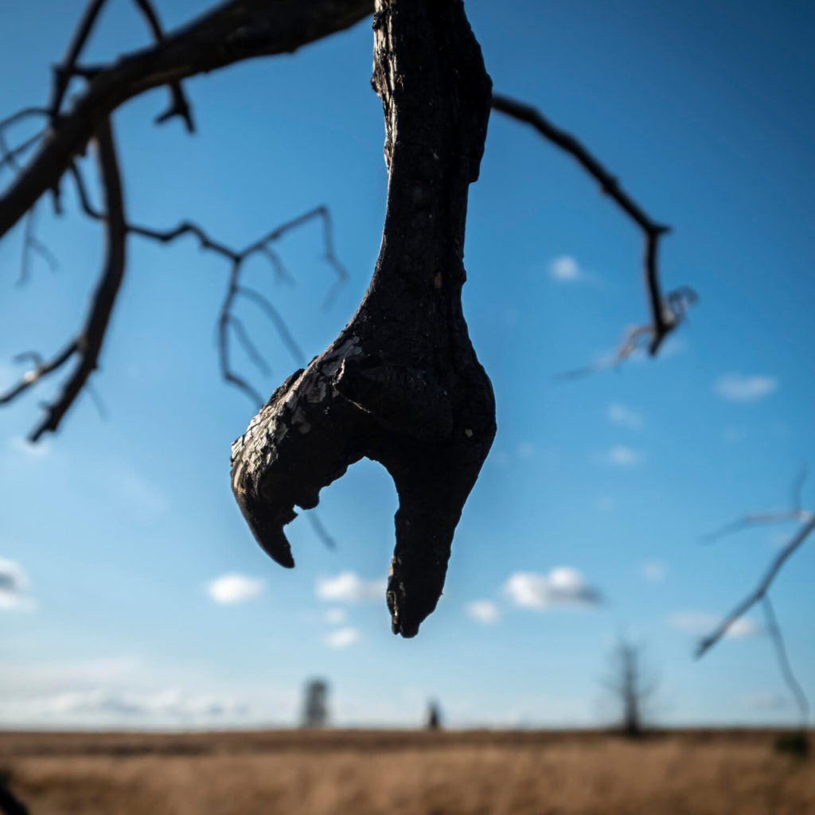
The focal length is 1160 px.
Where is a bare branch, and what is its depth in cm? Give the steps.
Location: (103, 285)
Opposite edges: (52, 432), (108, 122)
Apparent size = sqrt((108 - 52)^2 + (432 - 122)^2) = 315 px
Physical size: about 40.0 cm
Depth = focal length * physical size / apparent size = 1160 * 40.0 / 315 = 147.3 cm
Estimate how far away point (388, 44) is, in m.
0.826
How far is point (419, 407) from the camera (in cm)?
79.3
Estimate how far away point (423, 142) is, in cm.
81.1
